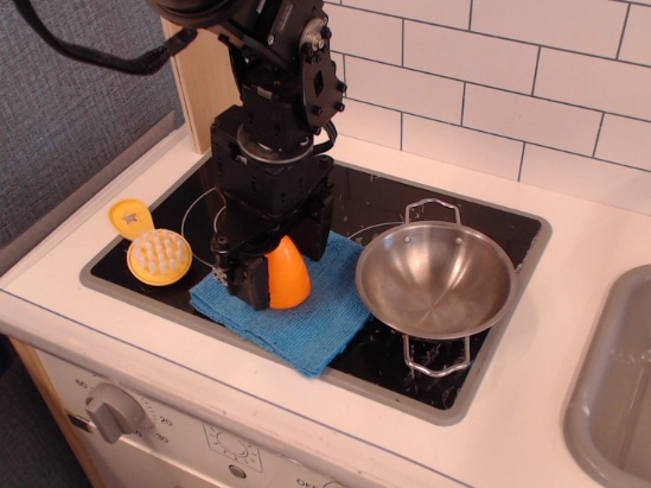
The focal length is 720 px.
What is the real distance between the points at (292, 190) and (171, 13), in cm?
15.0
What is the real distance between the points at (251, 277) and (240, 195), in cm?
4.7
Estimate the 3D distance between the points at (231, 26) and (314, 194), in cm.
16.4
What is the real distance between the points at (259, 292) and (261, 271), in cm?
1.7
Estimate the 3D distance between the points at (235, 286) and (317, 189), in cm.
7.8
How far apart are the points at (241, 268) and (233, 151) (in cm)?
6.5
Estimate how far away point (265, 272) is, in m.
0.416
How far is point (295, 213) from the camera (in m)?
0.414
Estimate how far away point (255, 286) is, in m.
0.414
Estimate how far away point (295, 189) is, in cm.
40.6
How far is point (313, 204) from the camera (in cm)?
44.3
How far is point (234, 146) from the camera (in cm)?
38.6
